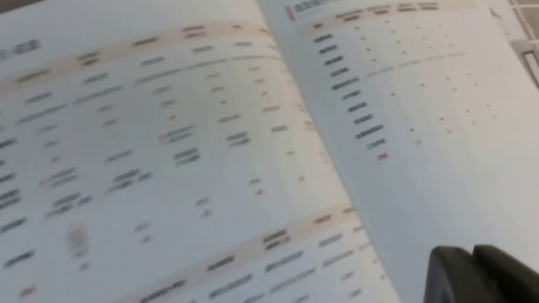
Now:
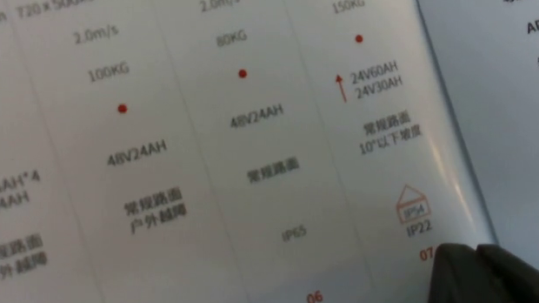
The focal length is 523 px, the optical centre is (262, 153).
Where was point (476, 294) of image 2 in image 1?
on the gripper
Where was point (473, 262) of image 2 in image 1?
on the gripper
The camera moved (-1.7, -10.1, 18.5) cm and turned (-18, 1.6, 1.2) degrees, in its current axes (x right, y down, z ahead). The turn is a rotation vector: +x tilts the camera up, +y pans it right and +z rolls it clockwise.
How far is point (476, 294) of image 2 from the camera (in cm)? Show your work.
In image 1: it moves with the camera, so can't triangulate
Depth by eye ~ 8.8 cm
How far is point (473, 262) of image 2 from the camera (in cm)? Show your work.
In image 1: it moves with the camera, so can't triangulate
Depth by eye ~ 10.1 cm
